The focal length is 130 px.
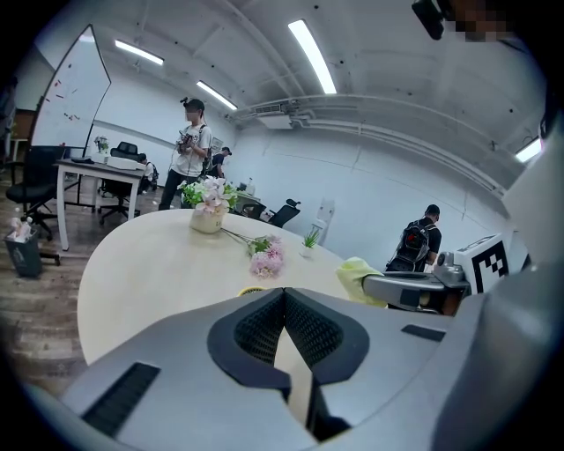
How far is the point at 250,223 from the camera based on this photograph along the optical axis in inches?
31.43

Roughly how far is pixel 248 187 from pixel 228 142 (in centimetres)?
242.4

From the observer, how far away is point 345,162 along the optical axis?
2.694 metres

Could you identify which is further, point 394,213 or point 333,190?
point 333,190

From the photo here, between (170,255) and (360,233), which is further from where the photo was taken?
(360,233)

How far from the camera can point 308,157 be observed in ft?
10.312

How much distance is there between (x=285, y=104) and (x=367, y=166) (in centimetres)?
242.9

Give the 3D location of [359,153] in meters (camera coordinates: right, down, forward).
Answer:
(1.752, -1.589, 2.542)

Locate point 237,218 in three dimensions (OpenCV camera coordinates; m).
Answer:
(-0.271, -0.039, 0.805)

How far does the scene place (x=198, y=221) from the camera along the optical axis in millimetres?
417

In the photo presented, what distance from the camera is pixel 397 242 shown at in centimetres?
205.4

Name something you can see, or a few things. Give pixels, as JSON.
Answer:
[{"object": "fan", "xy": [251, 291]}]

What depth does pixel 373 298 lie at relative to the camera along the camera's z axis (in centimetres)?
15.0

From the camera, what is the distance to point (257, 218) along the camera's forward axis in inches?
117.95

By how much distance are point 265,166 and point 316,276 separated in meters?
3.928

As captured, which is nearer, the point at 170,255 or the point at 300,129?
the point at 170,255

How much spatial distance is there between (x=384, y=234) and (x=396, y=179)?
1170mm

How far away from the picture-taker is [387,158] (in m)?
2.224
